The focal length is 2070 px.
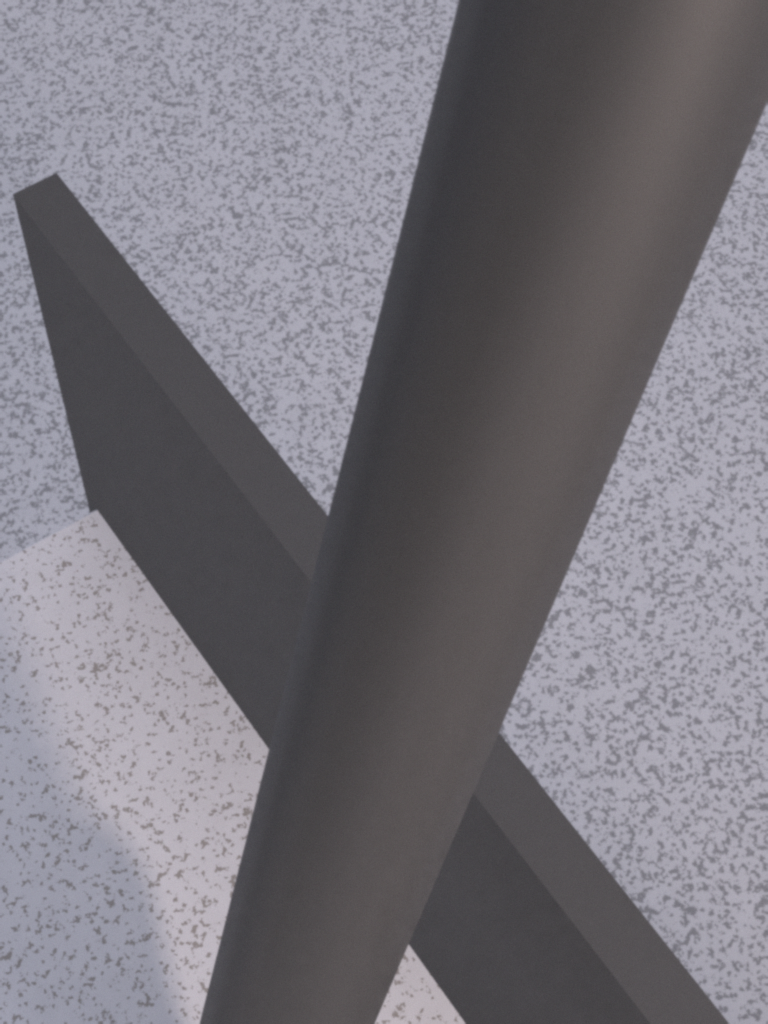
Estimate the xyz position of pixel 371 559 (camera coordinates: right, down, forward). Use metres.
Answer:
(-0.002, 0.009, 0.387)

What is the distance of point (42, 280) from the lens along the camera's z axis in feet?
2.823

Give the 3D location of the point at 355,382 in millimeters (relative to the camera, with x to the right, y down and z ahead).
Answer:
(-28, -125, 2009)

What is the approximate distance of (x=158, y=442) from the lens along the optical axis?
2.701ft

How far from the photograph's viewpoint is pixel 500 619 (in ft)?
1.288

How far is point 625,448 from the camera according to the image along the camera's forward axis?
1961mm

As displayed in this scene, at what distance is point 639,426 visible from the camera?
6.478 ft

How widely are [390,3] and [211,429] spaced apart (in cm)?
162.4

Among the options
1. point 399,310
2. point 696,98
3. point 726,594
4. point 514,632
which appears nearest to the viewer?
point 696,98

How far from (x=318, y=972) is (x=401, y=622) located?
158 millimetres

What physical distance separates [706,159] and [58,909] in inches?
25.91

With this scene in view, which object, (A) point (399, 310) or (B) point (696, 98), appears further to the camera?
(A) point (399, 310)

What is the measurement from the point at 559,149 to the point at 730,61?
0.027 meters

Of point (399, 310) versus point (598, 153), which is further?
point (399, 310)

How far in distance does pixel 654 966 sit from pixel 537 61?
16.54 inches

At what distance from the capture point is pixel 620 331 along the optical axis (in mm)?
327

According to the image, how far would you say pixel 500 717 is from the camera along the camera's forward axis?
0.438m

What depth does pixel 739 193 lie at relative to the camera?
84.06 inches

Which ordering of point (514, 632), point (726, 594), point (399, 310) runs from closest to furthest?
point (399, 310), point (514, 632), point (726, 594)

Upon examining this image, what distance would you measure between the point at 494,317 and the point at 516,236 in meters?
0.018

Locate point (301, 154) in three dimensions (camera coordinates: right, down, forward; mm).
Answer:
(-86, -375, 2174)

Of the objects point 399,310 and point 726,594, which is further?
point 726,594

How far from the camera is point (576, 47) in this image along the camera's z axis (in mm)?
281
